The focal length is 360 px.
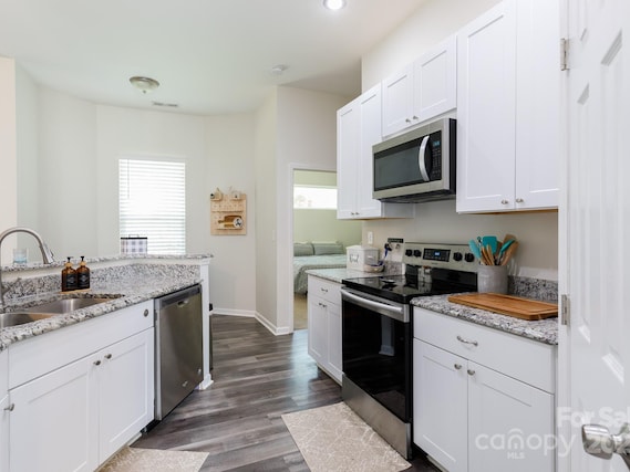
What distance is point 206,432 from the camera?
224cm

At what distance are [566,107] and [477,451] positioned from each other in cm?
139

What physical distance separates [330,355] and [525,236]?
1.70 m

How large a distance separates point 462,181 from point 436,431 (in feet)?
4.26

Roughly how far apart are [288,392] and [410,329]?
1320 millimetres

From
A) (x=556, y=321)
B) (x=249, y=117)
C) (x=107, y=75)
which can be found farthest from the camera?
(x=249, y=117)

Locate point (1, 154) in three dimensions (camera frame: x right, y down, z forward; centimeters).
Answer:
(-301, -79, 348)

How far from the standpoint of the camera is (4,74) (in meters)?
3.49

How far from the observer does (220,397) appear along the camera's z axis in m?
2.71

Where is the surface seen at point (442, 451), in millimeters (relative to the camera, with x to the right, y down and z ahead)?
(616, 1045, 1742)

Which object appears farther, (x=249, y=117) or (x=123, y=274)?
(x=249, y=117)

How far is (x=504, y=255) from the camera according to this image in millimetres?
1937

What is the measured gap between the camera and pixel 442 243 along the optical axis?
97.3 inches

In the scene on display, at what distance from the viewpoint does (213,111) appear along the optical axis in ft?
16.8

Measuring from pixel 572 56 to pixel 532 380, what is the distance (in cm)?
107

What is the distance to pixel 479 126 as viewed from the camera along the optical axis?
187 cm

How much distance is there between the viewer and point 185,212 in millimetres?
5298

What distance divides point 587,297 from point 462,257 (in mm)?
1439

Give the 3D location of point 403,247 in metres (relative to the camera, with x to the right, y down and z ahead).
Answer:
(0.71, 0.09, 2.89)

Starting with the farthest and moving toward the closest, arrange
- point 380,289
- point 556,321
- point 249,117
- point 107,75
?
point 249,117
point 107,75
point 380,289
point 556,321

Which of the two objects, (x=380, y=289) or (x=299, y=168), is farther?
(x=299, y=168)

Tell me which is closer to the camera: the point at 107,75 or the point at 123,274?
the point at 123,274

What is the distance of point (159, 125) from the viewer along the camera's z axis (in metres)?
5.13
